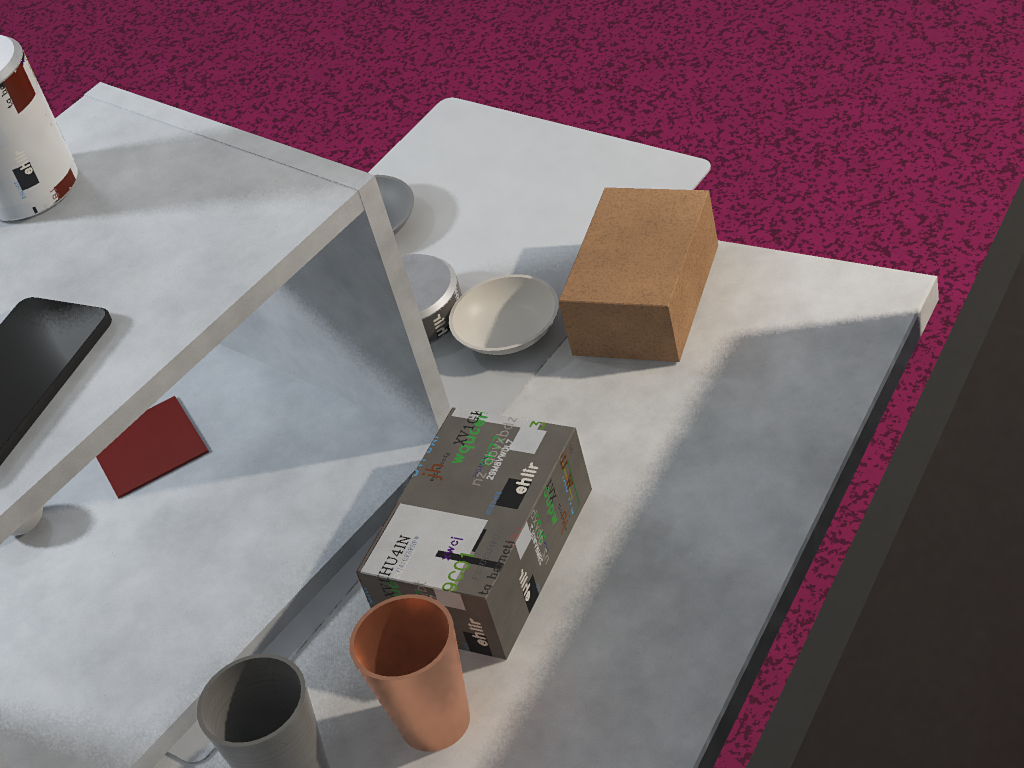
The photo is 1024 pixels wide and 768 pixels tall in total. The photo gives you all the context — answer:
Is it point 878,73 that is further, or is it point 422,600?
point 878,73

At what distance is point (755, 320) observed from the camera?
1440mm

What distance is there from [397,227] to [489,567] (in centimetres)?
44.3

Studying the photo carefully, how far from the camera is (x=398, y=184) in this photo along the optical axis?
5.335 ft

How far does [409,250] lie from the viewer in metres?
1.589

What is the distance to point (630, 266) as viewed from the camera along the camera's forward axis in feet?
4.667

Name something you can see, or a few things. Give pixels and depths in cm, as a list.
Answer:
- tile (151, 448): 144.7 cm
- cup (406, 649): 121.4 cm

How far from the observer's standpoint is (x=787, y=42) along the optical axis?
9.008ft

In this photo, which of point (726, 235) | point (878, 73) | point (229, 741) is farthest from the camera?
point (878, 73)

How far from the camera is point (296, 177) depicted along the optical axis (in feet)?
4.103

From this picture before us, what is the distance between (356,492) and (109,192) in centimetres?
28.2

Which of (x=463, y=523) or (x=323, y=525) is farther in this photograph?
(x=323, y=525)

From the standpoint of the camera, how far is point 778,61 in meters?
2.716

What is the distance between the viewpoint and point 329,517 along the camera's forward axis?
4.452 ft

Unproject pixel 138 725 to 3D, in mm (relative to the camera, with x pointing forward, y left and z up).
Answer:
(1254, 253, -231)

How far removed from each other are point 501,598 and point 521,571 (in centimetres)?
3.1

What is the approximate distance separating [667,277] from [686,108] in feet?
4.338

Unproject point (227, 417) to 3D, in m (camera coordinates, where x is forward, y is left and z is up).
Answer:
(1.459, 0.224, -0.026)
